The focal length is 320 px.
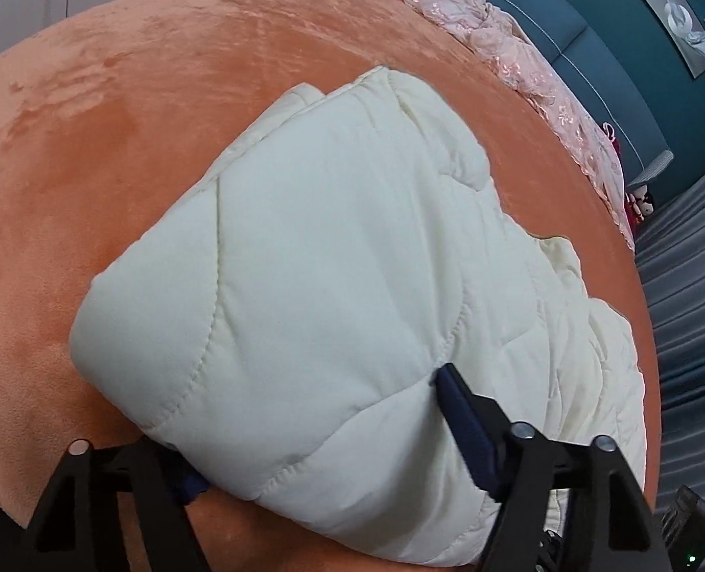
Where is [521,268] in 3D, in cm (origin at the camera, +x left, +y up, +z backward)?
(-11.4, 1.2, -19.0)

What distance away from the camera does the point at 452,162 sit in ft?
0.586

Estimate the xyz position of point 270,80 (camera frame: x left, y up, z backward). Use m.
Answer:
(0.073, 0.187, -0.235)

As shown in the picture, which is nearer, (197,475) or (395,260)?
(197,475)

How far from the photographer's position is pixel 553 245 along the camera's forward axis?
25.3cm

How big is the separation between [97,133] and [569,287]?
37.3cm

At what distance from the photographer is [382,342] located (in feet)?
0.344

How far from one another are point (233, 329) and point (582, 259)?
24.78 inches

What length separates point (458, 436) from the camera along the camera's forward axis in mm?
92

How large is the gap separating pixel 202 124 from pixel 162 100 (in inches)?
1.62

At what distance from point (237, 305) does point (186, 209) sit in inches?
1.32

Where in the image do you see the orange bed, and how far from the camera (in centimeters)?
(84, 156), 12.3 centimeters

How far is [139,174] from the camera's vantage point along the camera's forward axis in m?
0.141

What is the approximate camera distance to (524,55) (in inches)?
36.18

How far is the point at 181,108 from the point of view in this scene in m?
0.173

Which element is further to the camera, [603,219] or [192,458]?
[603,219]

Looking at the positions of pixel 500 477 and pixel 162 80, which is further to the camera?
pixel 162 80

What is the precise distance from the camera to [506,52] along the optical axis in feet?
2.929
